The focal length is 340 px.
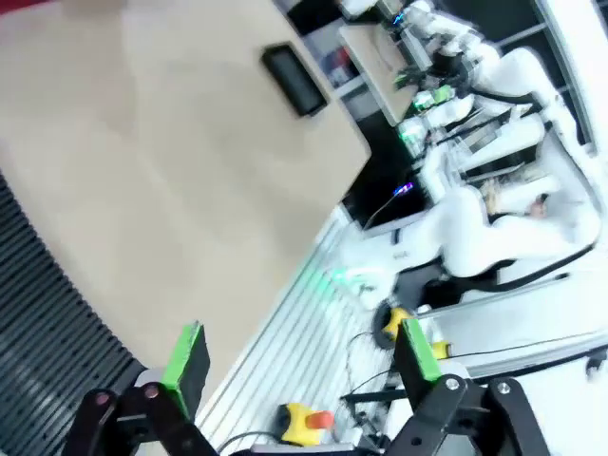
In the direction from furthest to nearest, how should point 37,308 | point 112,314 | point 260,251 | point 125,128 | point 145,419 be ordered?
point 260,251
point 125,128
point 112,314
point 37,308
point 145,419

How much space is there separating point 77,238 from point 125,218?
0.227 feet

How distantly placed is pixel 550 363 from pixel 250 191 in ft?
3.649

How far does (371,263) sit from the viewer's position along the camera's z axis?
91.6 cm

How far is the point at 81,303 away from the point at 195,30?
527mm

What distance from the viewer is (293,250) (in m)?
0.597

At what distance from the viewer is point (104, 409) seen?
0.084 m

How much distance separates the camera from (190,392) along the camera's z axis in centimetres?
11.3

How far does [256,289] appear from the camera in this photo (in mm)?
507

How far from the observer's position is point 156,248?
1.296ft

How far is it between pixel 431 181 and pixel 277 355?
5.011 ft

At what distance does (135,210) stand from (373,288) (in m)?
0.728

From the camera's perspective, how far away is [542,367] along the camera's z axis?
35.52 inches

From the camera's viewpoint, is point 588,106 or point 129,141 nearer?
point 129,141

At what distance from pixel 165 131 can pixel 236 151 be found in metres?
0.135

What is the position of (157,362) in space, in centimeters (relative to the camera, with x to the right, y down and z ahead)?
(-16.7, 14.7, 34.9)

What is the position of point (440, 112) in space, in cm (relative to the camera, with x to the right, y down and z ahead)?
(74.8, -65.9, 170.2)

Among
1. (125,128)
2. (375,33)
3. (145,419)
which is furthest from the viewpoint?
(375,33)

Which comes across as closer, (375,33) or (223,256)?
(223,256)

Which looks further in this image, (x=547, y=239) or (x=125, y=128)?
(x=547, y=239)

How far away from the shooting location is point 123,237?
1.194 feet

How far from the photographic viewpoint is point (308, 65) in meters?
0.808

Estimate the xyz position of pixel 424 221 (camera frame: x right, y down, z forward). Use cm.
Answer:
(31.3, -2.9, 85.6)
